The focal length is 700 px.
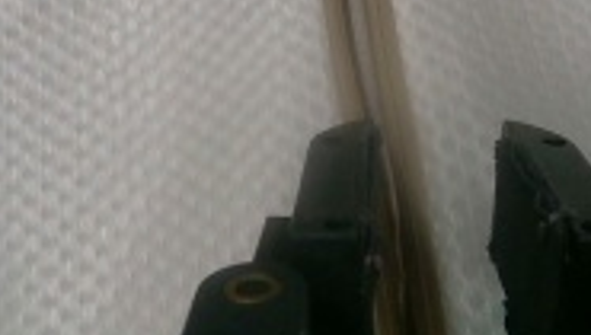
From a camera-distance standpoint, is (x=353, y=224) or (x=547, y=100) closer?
(x=353, y=224)

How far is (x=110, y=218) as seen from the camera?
0.14 meters

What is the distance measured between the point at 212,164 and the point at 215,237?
0.01 metres

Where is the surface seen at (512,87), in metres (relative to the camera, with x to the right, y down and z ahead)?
(0.045, -0.016, 0.138)

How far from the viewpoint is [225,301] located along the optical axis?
0.07m

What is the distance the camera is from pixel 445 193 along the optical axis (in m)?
0.13

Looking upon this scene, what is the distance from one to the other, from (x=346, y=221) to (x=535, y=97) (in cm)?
7.9

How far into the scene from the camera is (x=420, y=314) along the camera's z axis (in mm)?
127

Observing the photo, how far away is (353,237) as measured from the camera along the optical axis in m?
0.07

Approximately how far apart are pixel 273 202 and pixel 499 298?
0.05 m

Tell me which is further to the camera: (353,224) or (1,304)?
(1,304)

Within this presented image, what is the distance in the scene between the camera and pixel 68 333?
13.3cm

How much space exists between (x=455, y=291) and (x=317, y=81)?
0.05m

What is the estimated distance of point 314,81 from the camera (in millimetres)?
141

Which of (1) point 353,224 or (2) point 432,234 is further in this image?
(2) point 432,234

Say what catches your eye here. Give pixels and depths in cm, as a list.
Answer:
- beige zipper (368, 68): 14.0 cm

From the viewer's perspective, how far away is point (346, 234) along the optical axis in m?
0.07

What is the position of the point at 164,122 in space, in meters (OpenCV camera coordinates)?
(-0.025, -0.009, 0.141)
